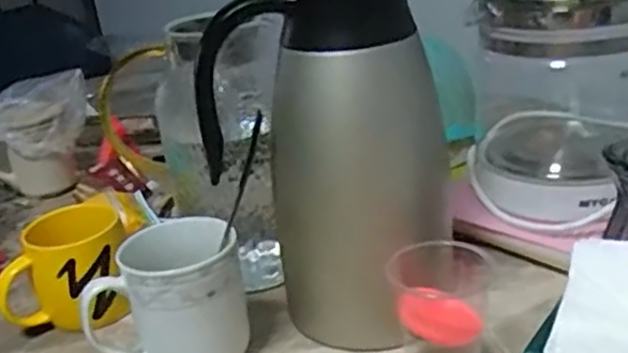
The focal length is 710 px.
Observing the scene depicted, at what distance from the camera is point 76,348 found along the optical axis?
55.5cm

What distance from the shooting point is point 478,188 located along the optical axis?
654mm

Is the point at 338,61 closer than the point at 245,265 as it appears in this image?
Yes

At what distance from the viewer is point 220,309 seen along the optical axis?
0.47 m

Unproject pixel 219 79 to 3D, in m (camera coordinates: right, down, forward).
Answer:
(-0.072, -0.073, 0.542)

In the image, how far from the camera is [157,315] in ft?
1.52

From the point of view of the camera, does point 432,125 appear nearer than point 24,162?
Yes

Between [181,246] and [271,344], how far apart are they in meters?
0.11

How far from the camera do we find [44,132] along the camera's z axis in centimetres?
80.0

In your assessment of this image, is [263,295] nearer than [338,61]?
No

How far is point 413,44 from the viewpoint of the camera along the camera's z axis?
480 mm

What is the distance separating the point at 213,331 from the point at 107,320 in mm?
144

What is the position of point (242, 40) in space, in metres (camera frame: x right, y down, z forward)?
(-0.055, -0.105, 0.555)

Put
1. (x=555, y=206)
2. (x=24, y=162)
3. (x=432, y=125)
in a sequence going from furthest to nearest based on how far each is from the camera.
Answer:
(x=24, y=162) > (x=555, y=206) > (x=432, y=125)

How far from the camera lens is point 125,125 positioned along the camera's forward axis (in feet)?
3.15

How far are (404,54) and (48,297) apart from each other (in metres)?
0.34

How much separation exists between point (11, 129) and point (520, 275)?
1.838ft

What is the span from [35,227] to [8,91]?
274 mm

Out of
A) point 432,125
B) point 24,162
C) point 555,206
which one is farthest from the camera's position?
point 24,162

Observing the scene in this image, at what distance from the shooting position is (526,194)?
616mm

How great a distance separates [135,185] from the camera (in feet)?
2.66

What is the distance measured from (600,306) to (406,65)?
19.5 cm

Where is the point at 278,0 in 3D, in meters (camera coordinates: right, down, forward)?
(-0.024, -0.115, 0.471)
